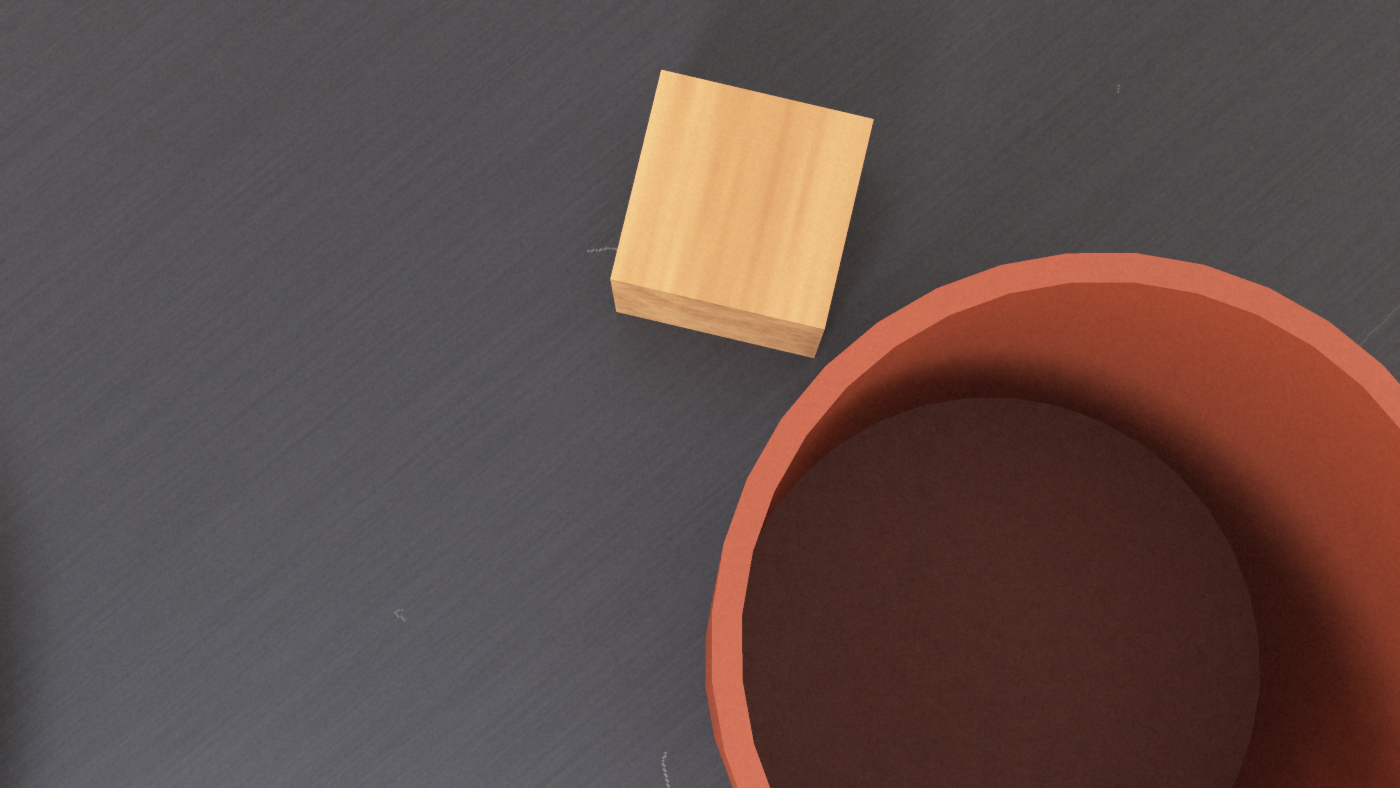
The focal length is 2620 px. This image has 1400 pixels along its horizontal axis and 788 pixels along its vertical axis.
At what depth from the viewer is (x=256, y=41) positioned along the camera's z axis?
373 millimetres

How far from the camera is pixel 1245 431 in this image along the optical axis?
0.313 meters

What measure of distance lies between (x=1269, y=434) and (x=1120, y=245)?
0.069 meters

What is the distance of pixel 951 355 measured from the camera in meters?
0.306

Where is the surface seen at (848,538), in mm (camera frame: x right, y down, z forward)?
(20, 20, 361)

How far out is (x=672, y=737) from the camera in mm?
361

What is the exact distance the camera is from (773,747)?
1.172ft

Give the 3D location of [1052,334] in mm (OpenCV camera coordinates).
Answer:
(40, -7, 300)

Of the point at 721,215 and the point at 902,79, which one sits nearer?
the point at 721,215

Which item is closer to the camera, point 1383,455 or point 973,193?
point 1383,455

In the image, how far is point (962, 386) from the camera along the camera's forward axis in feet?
1.136

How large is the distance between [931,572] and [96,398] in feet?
0.390

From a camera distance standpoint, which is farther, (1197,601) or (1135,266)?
(1197,601)

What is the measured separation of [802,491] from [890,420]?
0.016 meters

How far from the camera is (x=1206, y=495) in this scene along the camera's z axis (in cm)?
35.6

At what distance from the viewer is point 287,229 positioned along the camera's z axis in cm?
36.9

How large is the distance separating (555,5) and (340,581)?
8.7 centimetres
